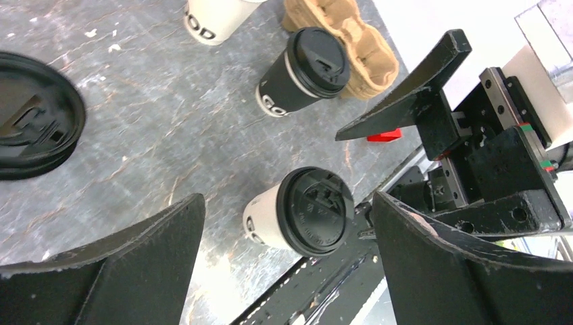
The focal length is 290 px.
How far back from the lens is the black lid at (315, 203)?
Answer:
27.8 cm
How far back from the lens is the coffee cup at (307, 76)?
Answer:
32.7 cm
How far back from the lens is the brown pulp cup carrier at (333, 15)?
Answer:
48.7 cm
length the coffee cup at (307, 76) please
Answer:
12.5 cm
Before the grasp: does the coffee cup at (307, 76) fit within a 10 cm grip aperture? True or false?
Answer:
true
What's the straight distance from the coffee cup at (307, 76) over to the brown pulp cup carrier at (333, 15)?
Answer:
22.6 cm
